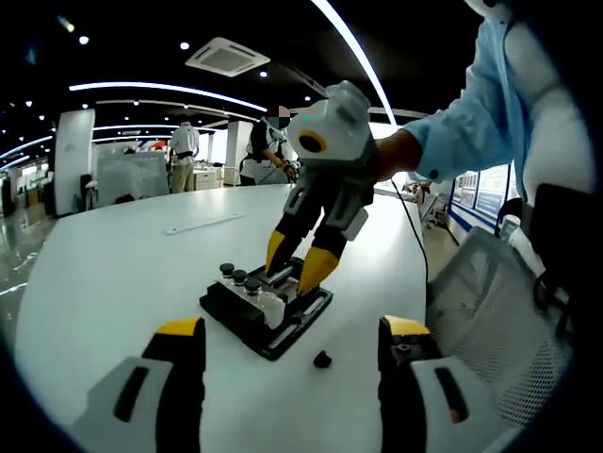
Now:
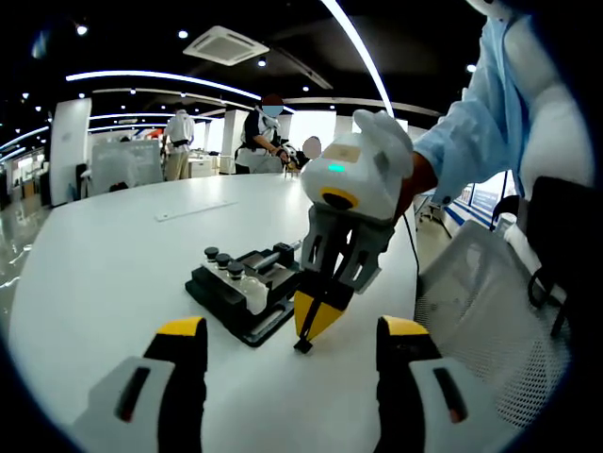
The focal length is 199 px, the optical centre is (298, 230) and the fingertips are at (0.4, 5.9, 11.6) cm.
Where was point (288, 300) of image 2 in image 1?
[303, 313]
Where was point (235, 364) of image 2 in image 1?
[253, 377]
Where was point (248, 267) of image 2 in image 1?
[263, 282]
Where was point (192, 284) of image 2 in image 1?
[207, 300]
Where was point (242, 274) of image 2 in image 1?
[259, 289]
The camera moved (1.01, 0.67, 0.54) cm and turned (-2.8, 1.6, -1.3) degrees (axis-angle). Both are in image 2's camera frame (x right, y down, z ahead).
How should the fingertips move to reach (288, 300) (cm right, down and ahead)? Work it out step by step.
Same point in image 1: (303, 313)
Lens distortion: small
Without the rotation = (303, 313) rotated by (2.8, -1.6, 1.3) degrees = (296, 302)
Parallax in x = 296 - 288 = 8 px, too small to triangulate
Depth by eye ~ 24.4 cm
Right of the camera ~ -1.2 cm
Down from the camera ~ 8.9 cm
From the fingertips = (right, down, depth) - fingertips = (-1.2, 8.9, 24.4) - (0.4, 5.9, 11.6) = (-1.6, 3.0, 12.8) cm
Between the fingers? no
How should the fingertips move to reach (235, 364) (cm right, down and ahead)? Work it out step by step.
Same point in image 1: (253, 377)
Lens distortion: too large to triangulate
Depth by eye ~ 15.2 cm
Right of the camera ~ -6.1 cm
Down from the camera ~ 12.8 cm
From the fingertips = (right, down, depth) - fingertips = (-6.1, 12.8, 15.2) - (0.4, 5.9, 11.6) = (-6.5, 6.9, 3.6) cm
Between the fingers? no
